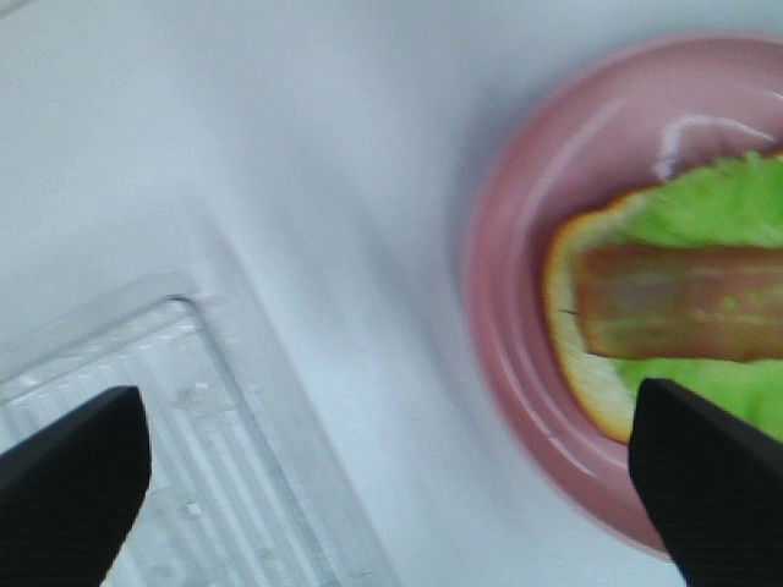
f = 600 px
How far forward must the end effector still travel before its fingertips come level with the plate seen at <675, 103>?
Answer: Looks like 15.8 cm.
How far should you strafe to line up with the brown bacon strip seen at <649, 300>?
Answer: My estimate is 10.2 cm to the right.
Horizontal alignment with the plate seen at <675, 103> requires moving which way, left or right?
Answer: I'm going with right.
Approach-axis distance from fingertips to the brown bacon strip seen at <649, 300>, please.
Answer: Close to 11.2 cm.
